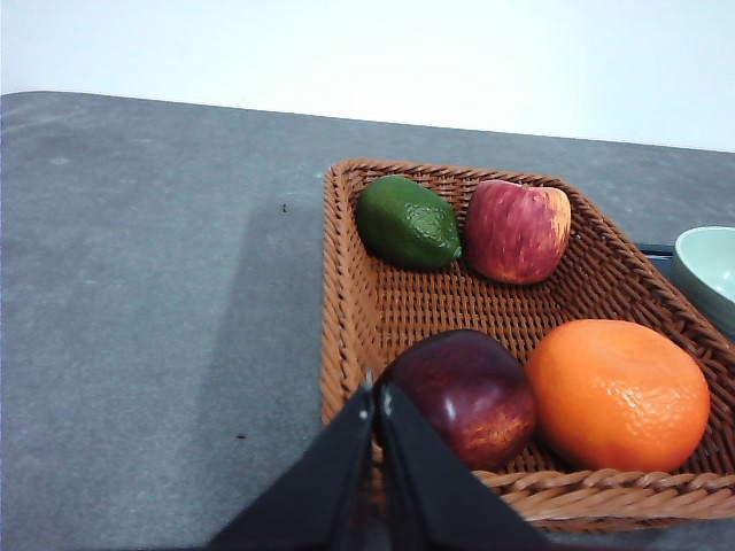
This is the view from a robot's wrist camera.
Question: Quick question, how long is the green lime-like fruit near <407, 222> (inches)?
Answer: 3.3 inches

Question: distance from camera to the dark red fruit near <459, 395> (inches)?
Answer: 7.8 inches

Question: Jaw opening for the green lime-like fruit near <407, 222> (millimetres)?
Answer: 57 millimetres

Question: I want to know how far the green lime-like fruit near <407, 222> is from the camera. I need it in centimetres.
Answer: 34.8 centimetres

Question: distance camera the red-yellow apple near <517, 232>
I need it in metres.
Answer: 0.335 metres

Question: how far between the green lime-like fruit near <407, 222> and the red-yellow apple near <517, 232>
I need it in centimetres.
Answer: 7.2 centimetres

